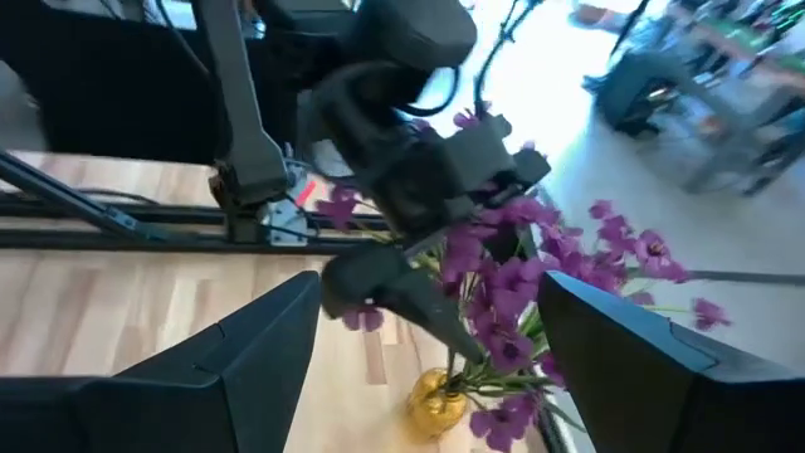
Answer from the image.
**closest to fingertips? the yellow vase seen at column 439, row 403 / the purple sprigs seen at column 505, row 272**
the purple sprigs

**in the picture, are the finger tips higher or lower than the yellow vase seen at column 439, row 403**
higher

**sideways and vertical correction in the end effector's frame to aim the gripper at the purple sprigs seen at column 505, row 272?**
right by 5.7 cm, down by 6.9 cm

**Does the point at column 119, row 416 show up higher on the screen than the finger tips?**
no

